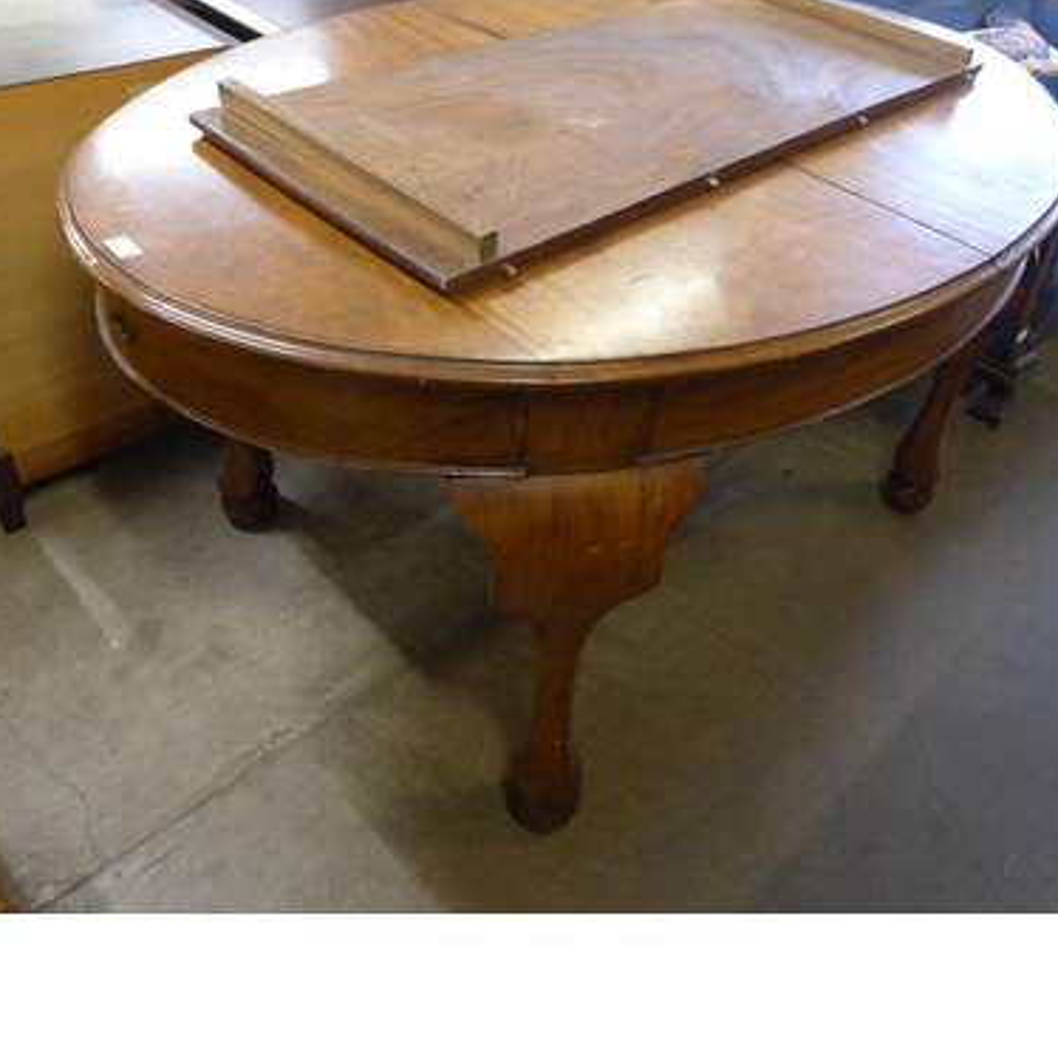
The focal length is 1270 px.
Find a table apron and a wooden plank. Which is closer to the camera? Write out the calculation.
Table apron: pixel (521, 408), depth ≈ 135.8 cm
Wooden plank: pixel (578, 123), depth ≈ 158.8 cm
Depths: 135.8 < 158.8
Closer: table apron
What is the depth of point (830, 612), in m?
2.15
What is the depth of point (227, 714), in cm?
190.3
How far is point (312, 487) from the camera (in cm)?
227.6
